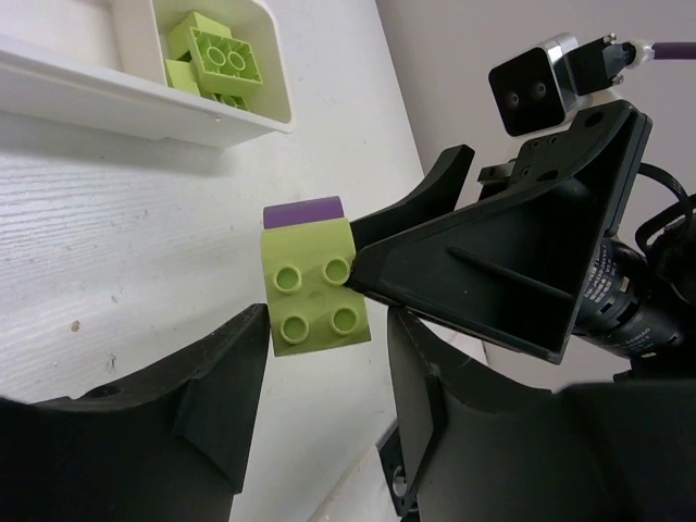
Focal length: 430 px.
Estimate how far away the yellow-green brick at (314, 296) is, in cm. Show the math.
Actual size: about 4.2 cm
Edges: (303, 225), (323, 349)
Size in pixels = sqrt((323 - 303)^2 + (349 - 225)^2) = 126 px
Distance from the camera = focal length * actual size / size in pixels = 430 * 4.2 / 126 = 14.3 cm
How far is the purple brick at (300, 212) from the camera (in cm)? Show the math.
Actual size: about 2.9 cm
Edges: (263, 218), (342, 206)
Size in pixels = sqrt((342 - 263)^2 + (218 - 206)^2) = 80 px
Distance from the camera = focal length * actual size / size in pixels = 430 * 2.9 / 80 = 15.6 cm
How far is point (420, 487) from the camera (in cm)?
9.2
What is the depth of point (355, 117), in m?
0.521
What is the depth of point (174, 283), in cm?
26.7
